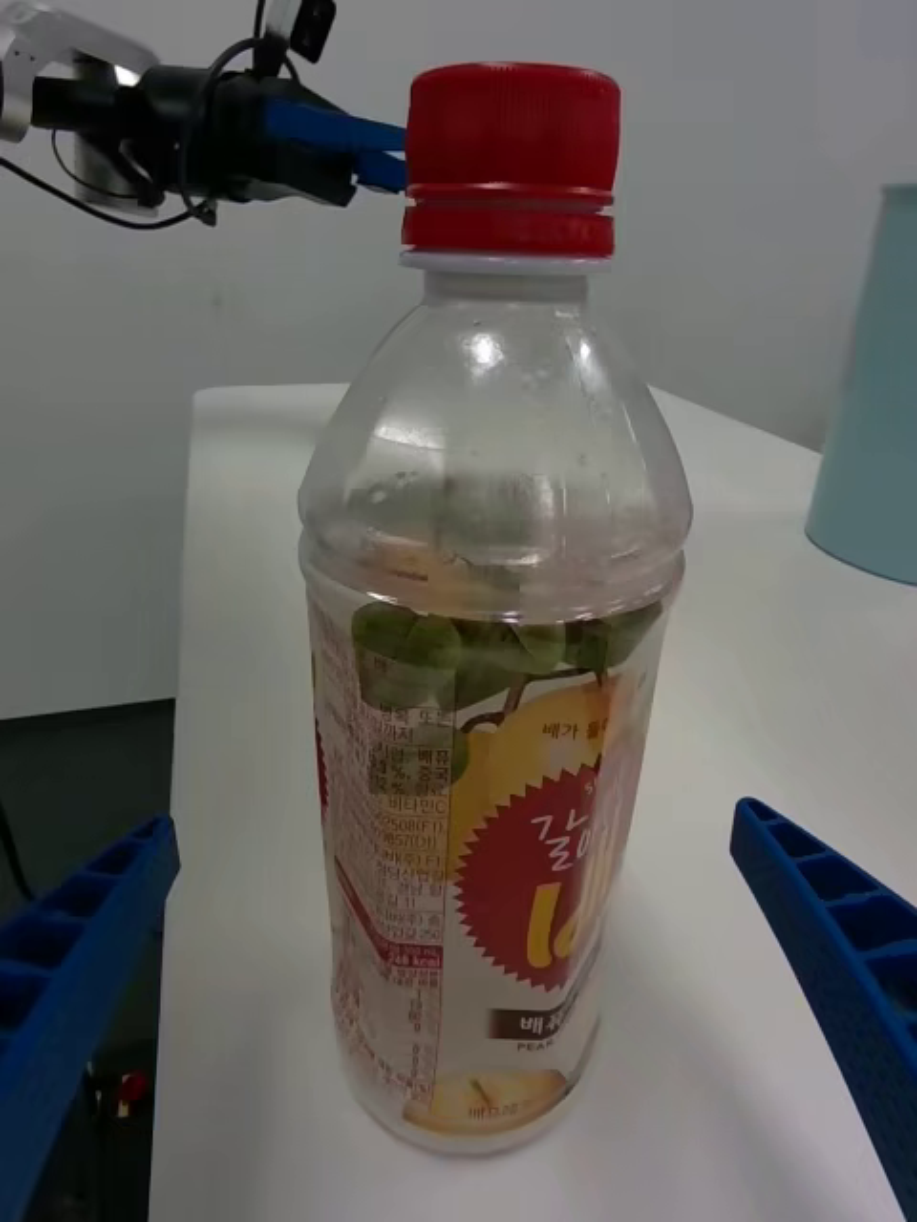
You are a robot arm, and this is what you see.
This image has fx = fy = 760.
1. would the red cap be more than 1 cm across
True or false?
True
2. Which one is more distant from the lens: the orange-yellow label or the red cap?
The orange-yellow label
